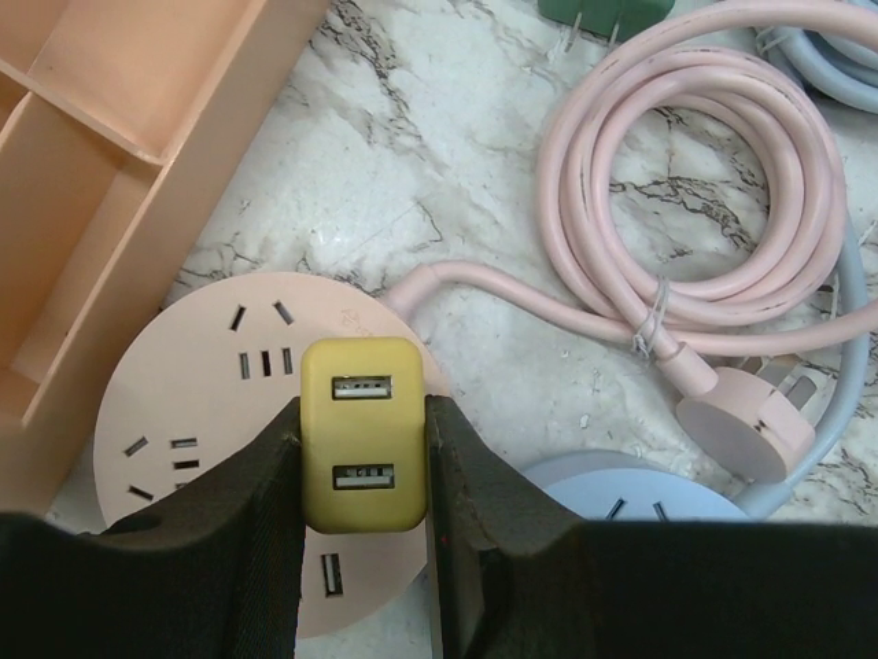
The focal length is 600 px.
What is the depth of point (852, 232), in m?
0.199
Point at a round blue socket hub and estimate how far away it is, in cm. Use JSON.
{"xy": [602, 483], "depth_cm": 17.2}
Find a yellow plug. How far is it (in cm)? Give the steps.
Position in the image: (360, 408)
Edges: (361, 338), (365, 531)
Size in pixels = sqrt((365 - 361)^2 + (531 - 338)^2) = 193 px
Actual size: about 4.0 cm
Depth = focal length * actual size / size in pixels = 600 * 4.0 / 193 = 12.4 cm
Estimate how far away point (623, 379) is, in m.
0.202
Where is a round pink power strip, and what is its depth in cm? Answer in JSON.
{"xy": [203, 385], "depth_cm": 17.4}
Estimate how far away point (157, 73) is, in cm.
18.4
